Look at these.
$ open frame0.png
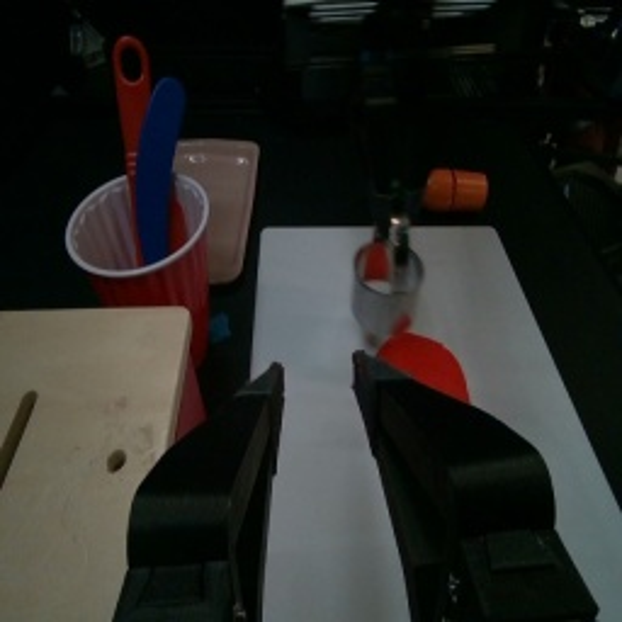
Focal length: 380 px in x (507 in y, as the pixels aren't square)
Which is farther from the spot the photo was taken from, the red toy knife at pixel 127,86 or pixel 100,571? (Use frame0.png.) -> The red toy knife at pixel 127,86
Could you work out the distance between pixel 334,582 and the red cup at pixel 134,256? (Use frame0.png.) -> ~23.7 centimeters
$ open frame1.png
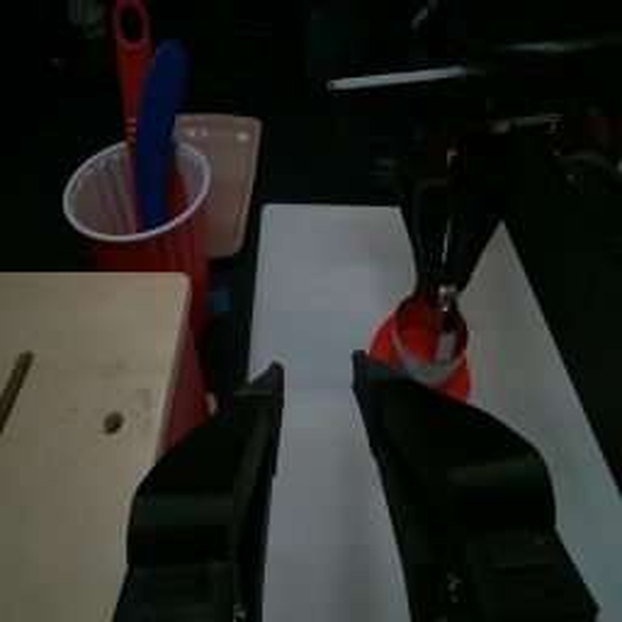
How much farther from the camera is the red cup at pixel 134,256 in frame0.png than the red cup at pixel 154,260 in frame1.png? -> 6.6 centimeters
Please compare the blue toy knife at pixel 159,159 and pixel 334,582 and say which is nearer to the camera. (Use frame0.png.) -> Pixel 334,582
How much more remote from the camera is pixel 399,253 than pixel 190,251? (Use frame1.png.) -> ~12.1 centimeters
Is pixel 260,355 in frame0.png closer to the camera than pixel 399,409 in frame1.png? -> No
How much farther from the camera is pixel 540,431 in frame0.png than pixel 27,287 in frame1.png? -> 8.5 centimeters
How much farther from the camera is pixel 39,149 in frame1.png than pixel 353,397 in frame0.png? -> 17.0 centimeters
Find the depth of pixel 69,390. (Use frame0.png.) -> ~18.9 centimeters
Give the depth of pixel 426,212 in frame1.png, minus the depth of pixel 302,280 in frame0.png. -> -15.2 centimeters
